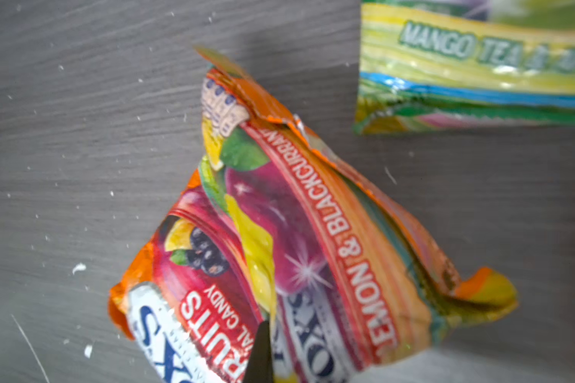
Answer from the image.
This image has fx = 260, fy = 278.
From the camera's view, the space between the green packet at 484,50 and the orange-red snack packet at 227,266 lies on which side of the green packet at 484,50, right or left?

left

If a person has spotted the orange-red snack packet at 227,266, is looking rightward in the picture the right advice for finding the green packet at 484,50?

yes

